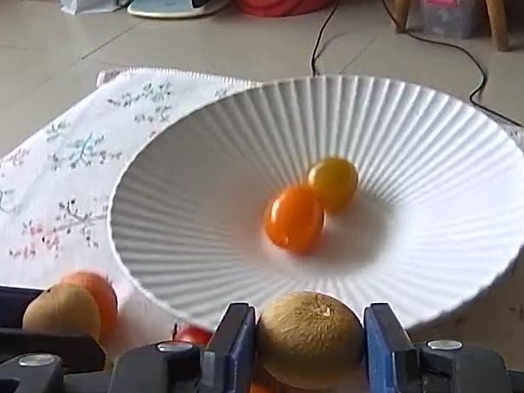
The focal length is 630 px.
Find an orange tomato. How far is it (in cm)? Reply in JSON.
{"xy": [292, 221], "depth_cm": 30.3}
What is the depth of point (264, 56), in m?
1.244
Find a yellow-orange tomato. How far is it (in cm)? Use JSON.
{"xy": [335, 179], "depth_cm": 32.6}
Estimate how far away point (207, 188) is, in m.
0.336
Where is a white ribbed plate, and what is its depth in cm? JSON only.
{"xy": [438, 217], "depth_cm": 30.7}
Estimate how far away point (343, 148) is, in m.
0.361
